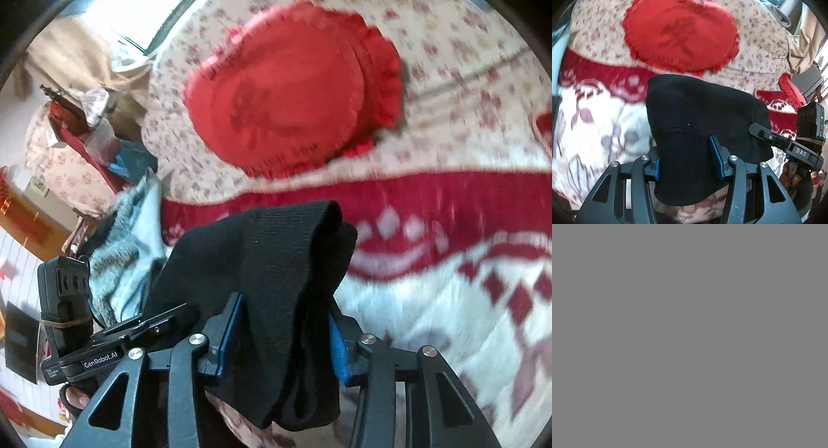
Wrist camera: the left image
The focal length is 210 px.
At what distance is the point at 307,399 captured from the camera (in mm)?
80

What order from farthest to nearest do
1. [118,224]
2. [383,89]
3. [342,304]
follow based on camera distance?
[118,224] → [383,89] → [342,304]

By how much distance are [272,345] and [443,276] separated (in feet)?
0.435

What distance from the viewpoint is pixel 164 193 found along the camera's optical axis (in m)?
0.618

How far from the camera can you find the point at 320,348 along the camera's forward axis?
8.6 cm

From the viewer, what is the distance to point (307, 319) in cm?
8.8

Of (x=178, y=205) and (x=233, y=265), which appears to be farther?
(x=178, y=205)

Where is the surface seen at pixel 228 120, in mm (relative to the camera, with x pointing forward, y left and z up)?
(327, 88, 223)

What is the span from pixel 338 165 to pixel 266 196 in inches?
5.17

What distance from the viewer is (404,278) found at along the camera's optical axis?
144 mm

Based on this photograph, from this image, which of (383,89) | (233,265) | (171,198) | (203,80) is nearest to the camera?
(233,265)

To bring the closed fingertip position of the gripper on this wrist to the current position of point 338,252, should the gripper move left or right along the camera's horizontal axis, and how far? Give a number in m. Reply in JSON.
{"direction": "right", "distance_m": 0.028}

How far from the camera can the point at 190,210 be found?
0.535 meters

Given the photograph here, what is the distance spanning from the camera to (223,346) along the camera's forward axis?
0.242ft

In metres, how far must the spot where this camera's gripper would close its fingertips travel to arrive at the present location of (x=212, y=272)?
0.056

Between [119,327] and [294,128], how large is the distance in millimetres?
341

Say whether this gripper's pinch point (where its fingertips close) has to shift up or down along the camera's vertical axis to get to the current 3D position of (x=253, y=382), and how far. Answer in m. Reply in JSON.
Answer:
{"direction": "down", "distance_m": 0.031}

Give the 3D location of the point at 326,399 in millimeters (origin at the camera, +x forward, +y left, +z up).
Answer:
(82, -24, -76)

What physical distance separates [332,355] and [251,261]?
0.064 m

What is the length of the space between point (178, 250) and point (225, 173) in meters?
0.445

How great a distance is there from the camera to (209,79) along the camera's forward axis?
27.8cm

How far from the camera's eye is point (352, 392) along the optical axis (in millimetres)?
124

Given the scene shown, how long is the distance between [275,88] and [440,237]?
0.948ft

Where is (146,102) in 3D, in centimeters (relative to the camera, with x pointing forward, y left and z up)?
(80.2, 71.9, 78.0)

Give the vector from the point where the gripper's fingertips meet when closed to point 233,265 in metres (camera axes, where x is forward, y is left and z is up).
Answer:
(0.004, 0.029, 0.023)

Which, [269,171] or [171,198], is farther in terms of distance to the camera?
[171,198]

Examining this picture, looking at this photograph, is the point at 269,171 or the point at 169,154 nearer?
the point at 269,171
